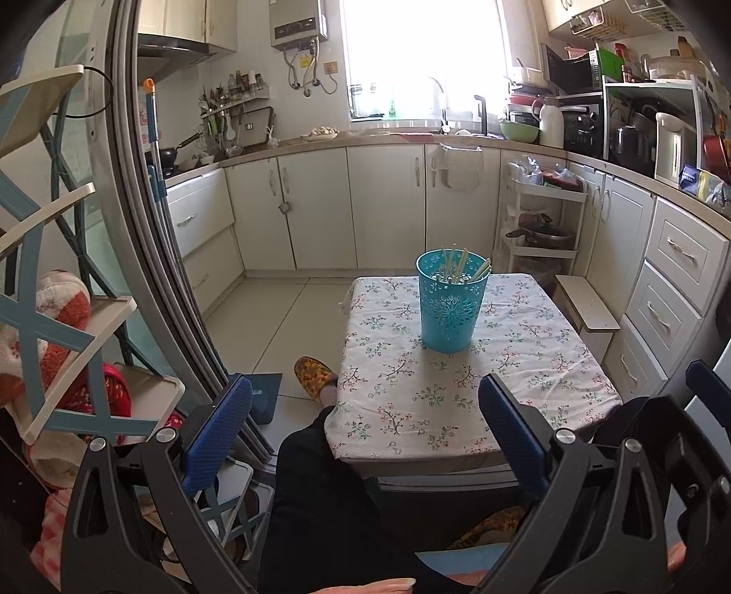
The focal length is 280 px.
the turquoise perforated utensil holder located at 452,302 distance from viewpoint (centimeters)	42.8
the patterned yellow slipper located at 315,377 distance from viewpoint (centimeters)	87.9
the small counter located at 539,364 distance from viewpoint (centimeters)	43.6
